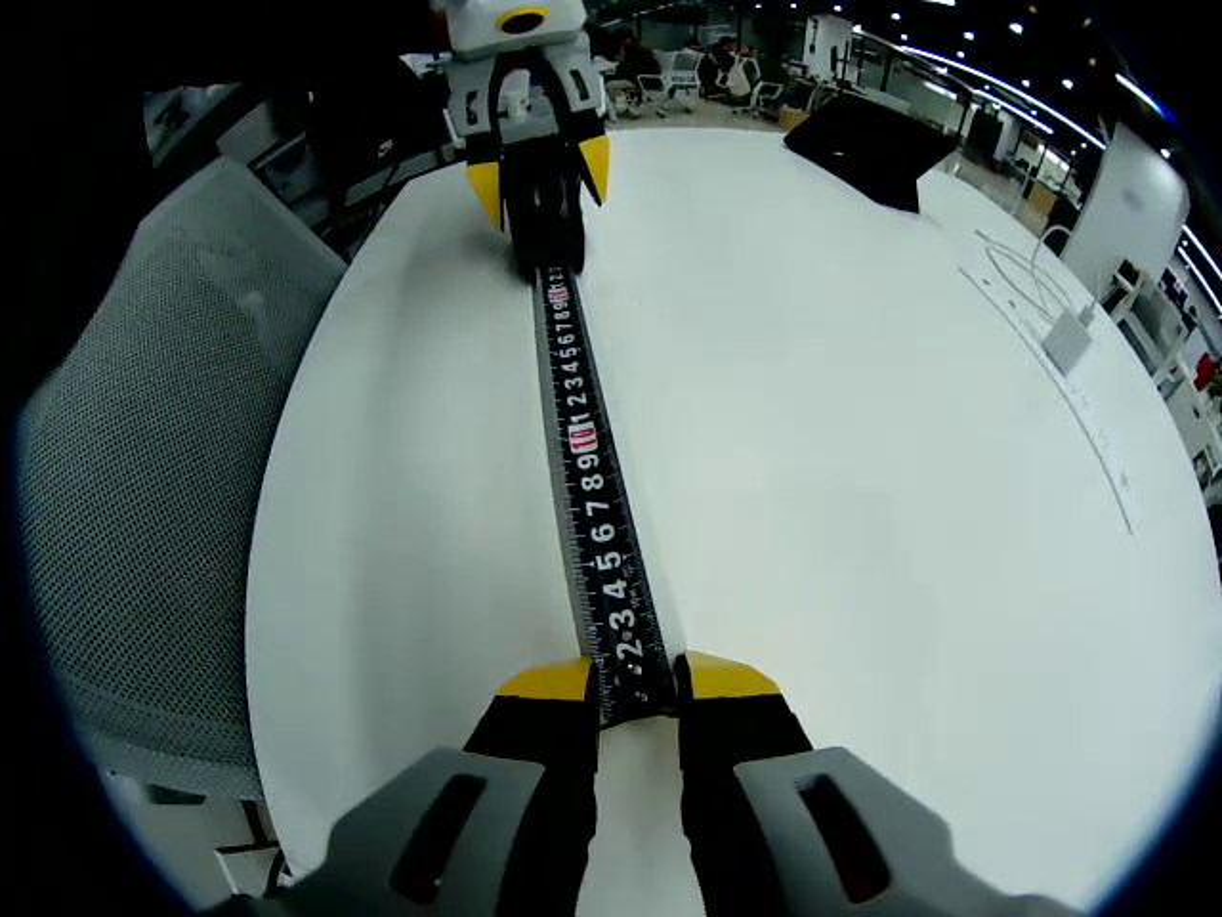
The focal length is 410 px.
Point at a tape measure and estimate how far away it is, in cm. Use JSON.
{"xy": [608, 583], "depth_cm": 13.1}
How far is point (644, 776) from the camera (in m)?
0.105
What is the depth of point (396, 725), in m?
0.112
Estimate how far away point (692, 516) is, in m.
0.152
